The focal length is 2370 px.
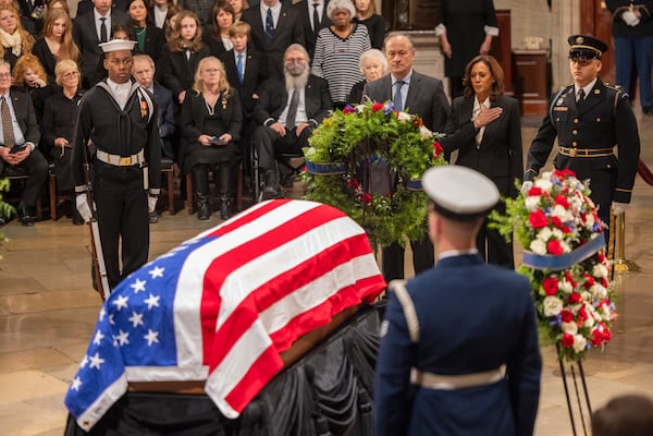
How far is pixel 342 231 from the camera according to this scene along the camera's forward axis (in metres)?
11.3

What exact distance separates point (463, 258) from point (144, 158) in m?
8.66

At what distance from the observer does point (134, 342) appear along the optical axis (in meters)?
9.48

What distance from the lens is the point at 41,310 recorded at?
1608 cm

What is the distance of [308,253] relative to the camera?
10.7 metres

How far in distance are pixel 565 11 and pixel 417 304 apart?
23.6m

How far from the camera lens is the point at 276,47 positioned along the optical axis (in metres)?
22.7

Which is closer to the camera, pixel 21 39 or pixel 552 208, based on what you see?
pixel 552 208

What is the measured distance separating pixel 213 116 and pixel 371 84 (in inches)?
244

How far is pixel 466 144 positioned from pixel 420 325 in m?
8.14

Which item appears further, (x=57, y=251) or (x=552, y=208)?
(x=57, y=251)

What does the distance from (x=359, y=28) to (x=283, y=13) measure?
0.90 meters

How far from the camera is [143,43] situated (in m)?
22.8

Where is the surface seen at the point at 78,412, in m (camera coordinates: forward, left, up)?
(9.61, 1.00, -0.79)

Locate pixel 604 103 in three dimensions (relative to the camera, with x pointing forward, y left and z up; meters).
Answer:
(14.76, -1.73, 0.71)

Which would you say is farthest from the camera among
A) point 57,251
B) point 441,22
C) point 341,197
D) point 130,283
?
point 441,22

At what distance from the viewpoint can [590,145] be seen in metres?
14.9

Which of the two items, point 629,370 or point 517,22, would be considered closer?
point 629,370

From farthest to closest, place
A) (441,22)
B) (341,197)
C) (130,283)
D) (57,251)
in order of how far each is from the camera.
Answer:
(441,22)
(57,251)
(341,197)
(130,283)

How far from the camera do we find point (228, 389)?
9313mm

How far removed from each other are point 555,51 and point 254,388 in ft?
69.4

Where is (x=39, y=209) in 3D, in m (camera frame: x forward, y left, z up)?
(21.16, 2.56, 0.07)

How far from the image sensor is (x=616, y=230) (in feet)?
58.6
